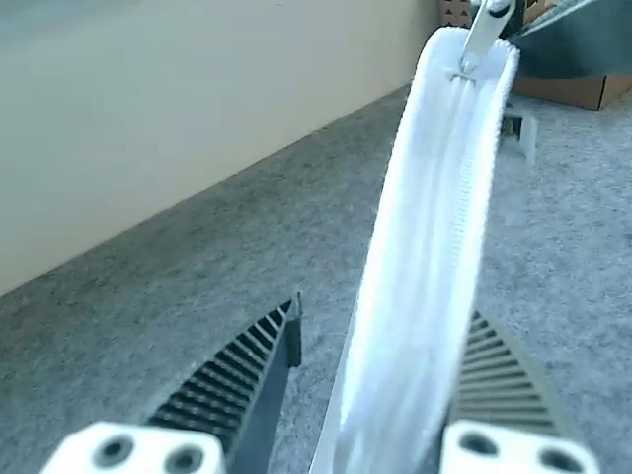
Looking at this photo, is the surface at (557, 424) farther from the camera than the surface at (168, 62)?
no
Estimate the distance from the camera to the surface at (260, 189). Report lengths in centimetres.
46.2cm
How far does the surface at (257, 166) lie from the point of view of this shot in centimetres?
49.9cm
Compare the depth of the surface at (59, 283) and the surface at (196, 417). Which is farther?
the surface at (59, 283)
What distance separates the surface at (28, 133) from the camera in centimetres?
38.0cm
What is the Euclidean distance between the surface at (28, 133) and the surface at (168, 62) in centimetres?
13.5cm
